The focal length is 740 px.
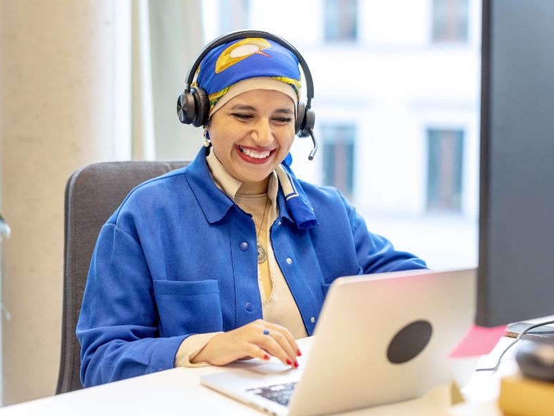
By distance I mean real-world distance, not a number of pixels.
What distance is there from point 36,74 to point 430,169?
196 centimetres

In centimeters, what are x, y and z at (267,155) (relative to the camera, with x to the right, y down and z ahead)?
(-2, -10, 140)

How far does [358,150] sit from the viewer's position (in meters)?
3.44

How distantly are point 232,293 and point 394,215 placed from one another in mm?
2207

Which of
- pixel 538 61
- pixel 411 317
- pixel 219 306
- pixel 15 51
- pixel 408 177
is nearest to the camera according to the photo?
pixel 538 61

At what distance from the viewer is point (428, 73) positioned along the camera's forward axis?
3109mm

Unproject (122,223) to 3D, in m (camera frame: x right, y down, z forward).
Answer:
(-0.27, 0.03, 1.28)

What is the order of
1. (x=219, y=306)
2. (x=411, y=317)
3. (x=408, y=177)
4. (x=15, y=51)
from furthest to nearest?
(x=408, y=177), (x=15, y=51), (x=219, y=306), (x=411, y=317)

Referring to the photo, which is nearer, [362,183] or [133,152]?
[133,152]

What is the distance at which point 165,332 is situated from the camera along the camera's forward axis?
49.6 inches

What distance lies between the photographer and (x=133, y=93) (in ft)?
7.92

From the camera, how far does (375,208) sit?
3.43 meters

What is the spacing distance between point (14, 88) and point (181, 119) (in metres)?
1.04

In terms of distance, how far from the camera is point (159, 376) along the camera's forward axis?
1.01 metres

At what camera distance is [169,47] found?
2441 millimetres

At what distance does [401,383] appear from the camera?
2.87 ft

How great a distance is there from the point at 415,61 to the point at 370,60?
0.62 feet

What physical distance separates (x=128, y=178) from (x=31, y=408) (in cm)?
68

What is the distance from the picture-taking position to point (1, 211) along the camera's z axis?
229 cm

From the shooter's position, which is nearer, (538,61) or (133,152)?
(538,61)

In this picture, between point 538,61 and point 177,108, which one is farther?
point 177,108

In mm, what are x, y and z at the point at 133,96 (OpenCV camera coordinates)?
(-469, -365, 2413)

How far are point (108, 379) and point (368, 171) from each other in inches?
95.6
